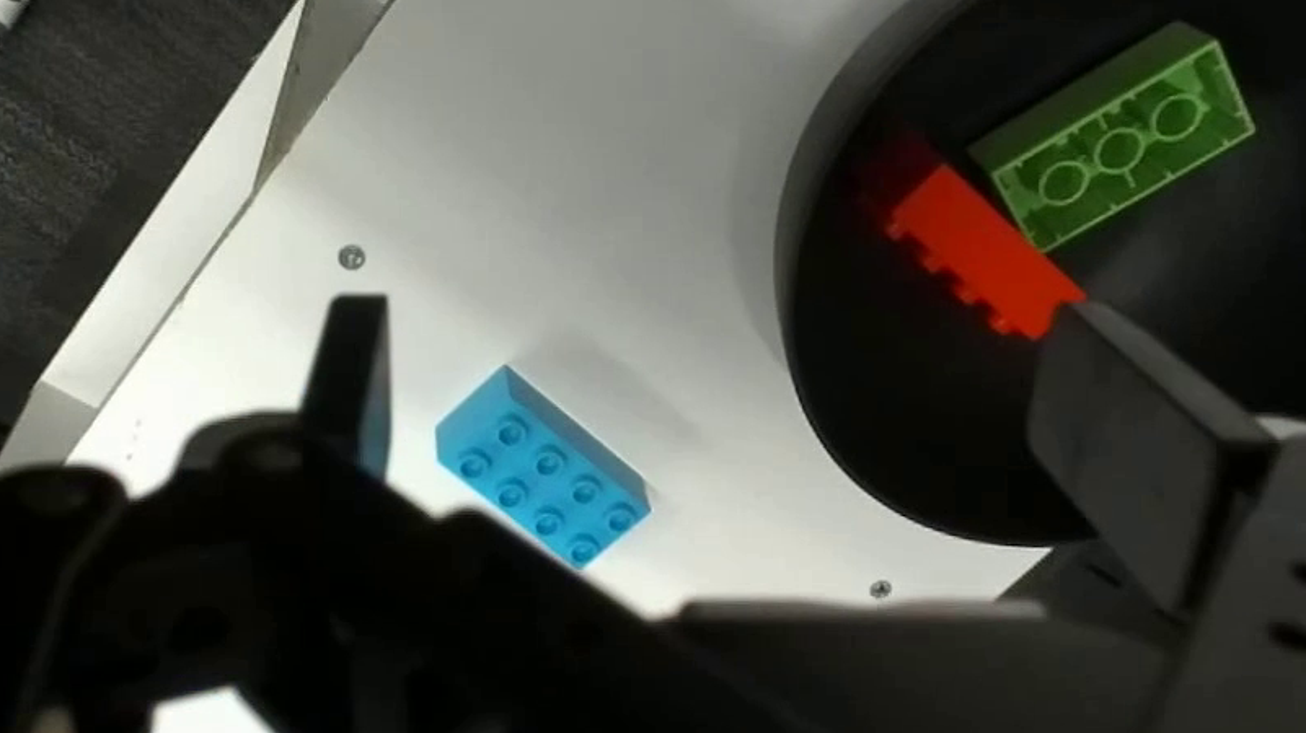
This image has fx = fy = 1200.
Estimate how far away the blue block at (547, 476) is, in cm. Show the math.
Physical size ≈ 6.8 cm
Opposite edges: (459, 402), (620, 537)
Apparent size = √((620 - 459)² + (537 - 402)²) = 210 px
Depth = focal length · physical size / apparent size = 1200 · 6.8 / 210 = 38.9 cm
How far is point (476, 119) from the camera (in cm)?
33.8
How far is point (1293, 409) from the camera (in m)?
0.34
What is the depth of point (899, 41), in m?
0.29
